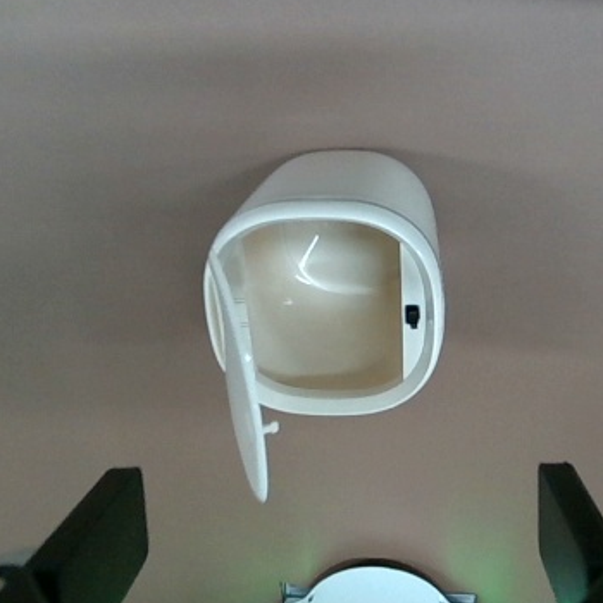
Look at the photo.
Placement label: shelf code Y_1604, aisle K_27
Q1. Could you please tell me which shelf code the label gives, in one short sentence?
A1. The shelf code on the label is Y_1604.

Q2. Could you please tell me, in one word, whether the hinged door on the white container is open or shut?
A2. Open

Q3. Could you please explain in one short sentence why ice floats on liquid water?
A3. Ice floats because it is less dense than liquid water.

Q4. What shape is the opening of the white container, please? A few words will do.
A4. A square with rounded corners

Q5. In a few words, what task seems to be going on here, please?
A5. Opening or closing a white container

Q6. gap between jaw tips and the lid @ (243, 385), in cm?
A6. 20 cm.

